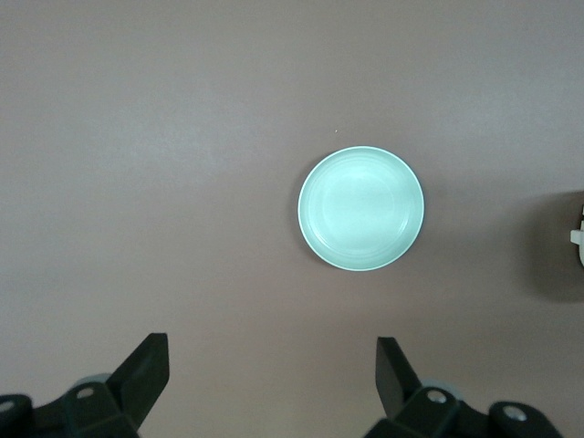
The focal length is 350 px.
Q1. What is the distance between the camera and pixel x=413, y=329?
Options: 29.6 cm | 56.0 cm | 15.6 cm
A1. 56.0 cm

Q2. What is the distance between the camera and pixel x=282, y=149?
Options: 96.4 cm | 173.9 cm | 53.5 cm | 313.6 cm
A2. 53.5 cm

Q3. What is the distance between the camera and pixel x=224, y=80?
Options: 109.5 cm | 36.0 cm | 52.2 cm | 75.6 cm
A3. 52.2 cm

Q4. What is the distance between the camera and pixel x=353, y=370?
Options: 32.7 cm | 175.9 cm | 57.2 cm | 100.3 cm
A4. 57.2 cm

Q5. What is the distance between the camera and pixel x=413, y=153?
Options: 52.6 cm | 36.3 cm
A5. 52.6 cm

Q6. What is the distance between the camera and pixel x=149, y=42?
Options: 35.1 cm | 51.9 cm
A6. 51.9 cm

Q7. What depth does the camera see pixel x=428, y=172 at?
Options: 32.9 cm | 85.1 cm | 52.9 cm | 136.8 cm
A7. 52.9 cm

